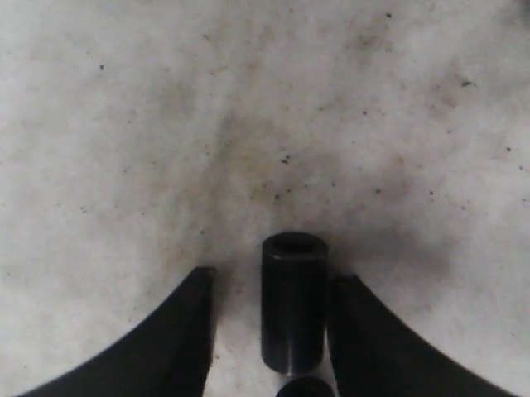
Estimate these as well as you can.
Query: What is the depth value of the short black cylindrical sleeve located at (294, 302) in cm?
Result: 10.7 cm
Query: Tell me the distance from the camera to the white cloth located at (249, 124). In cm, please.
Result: 11.2 cm
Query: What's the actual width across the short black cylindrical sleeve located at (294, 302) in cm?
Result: 1.8 cm
